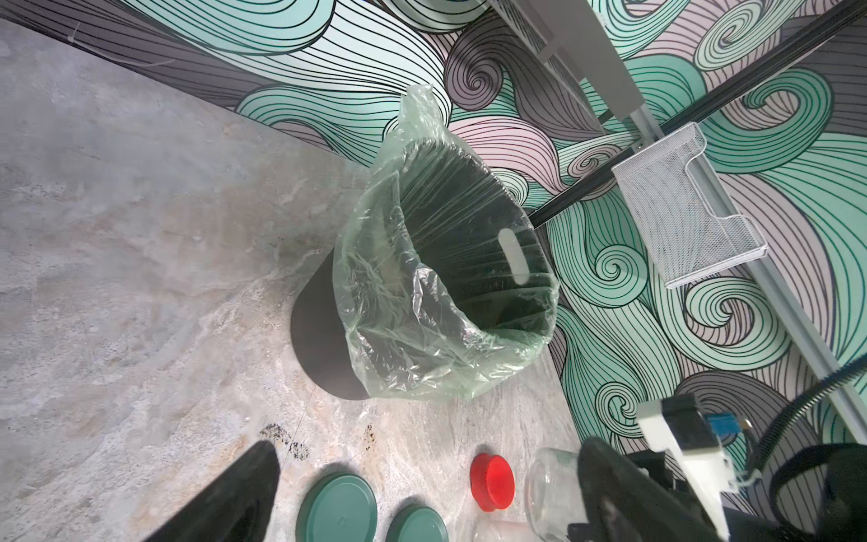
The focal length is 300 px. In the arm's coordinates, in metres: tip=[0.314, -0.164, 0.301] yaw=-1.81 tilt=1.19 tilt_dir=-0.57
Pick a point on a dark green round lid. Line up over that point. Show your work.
Dark green round lid: pixel (338, 506)
Spot straight below the gripper: (235, 484)
Error right in the image ≈ 0.104 m
Error up in the image ≈ -0.017 m
Image right, in the arm's axes = (cos(yaw), sin(yaw)) = (cos(-1.81), sin(-1.81)) = (-0.237, -0.972)
Image up, in the arm's axes = (-sin(yaw), cos(yaw)) = (0.972, -0.237)
Move = error right * image right + error up * image up = 0.104 * (-0.237, -0.972) + (-0.017) * (0.972, -0.237) = (-0.041, -0.097) m
New position = tip + move = (0.314, -0.164) + (-0.041, -0.097) = (0.273, -0.261) m
Length of the move = sqrt((-0.041)^2 + (-0.097)^2) = 0.105 m
Lined up to begin with (within 0.02 m)? 0.105 >= 0.02, so no
